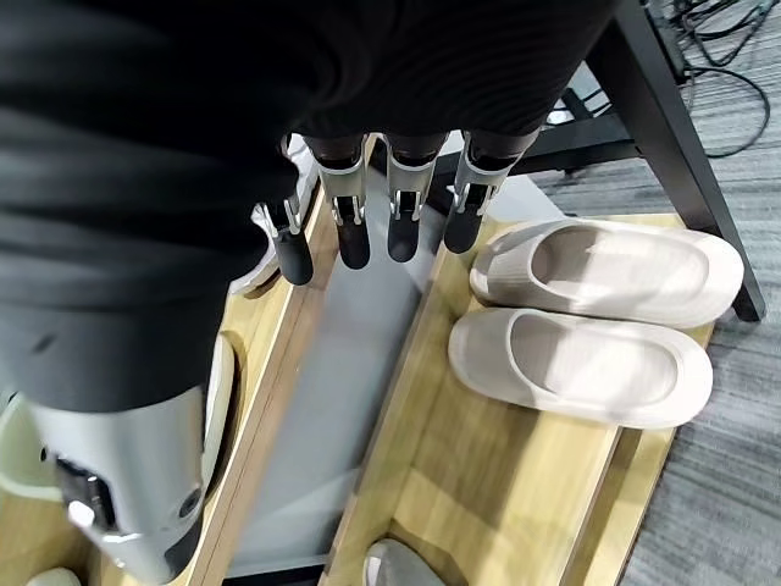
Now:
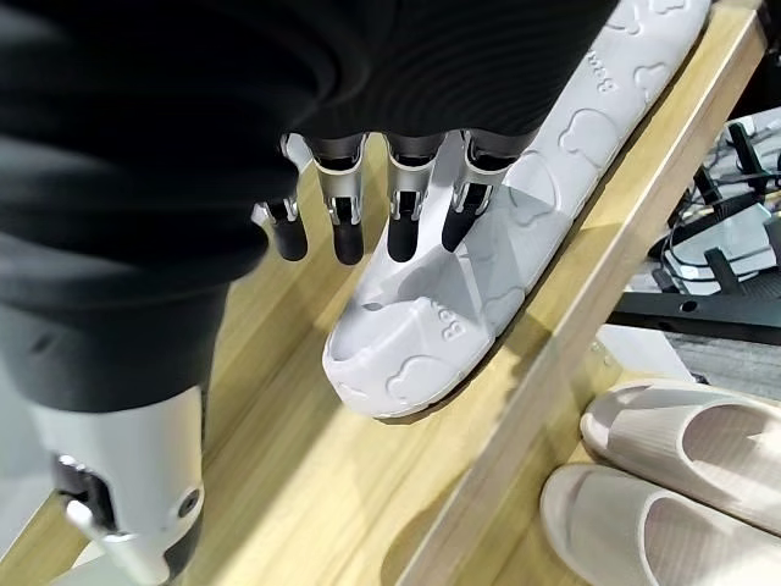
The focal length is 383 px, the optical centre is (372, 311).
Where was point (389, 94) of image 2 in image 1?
on the gripper
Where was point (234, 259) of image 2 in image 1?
on the gripper
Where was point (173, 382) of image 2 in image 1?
on the gripper
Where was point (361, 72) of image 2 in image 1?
on the gripper
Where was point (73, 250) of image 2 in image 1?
on the gripper
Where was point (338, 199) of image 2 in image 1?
on the gripper
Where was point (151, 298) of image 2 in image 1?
on the gripper
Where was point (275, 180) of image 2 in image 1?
on the gripper
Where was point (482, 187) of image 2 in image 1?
on the gripper
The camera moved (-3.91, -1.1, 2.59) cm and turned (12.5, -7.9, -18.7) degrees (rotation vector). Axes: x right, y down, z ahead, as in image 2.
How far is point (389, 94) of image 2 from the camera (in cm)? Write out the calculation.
Match in image 1: it moves with the camera, so can't triangulate
Depth ~ 7.1 cm
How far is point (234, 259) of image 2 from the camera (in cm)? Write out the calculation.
Match in image 1: it moves with the camera, so can't triangulate
Depth ~ 5.8 cm
